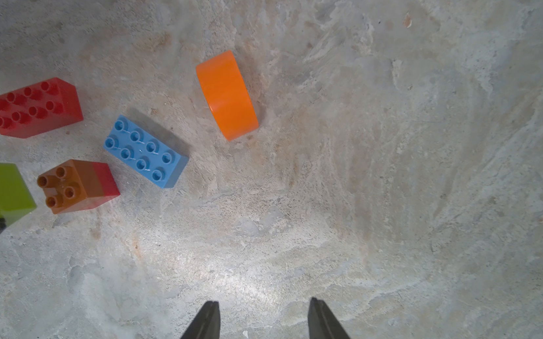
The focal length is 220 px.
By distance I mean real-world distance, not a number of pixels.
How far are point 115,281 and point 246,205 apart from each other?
0.477ft

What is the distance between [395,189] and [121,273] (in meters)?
0.270

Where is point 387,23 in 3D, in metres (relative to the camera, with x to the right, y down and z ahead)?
(0.103, -0.121, 0.209)

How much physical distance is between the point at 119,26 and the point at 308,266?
0.906ft

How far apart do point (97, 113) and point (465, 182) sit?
348 mm

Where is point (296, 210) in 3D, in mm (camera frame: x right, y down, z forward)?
(23, 37, 204)

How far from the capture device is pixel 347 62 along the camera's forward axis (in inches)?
8.20

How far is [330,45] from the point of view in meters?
0.209

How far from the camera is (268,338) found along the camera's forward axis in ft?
0.654

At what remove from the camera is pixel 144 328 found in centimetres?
20.1

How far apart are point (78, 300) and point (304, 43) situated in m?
0.316

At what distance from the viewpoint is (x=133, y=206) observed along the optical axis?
0.677 feet

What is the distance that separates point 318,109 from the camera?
0.207 m

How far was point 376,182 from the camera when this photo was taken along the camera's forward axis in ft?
0.670

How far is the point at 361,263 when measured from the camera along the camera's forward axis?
20.2 cm

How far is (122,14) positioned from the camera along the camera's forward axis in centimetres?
21.4

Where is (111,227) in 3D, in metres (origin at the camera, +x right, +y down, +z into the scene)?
(-0.155, 0.053, 0.206)

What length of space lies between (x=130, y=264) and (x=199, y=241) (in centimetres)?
7.1
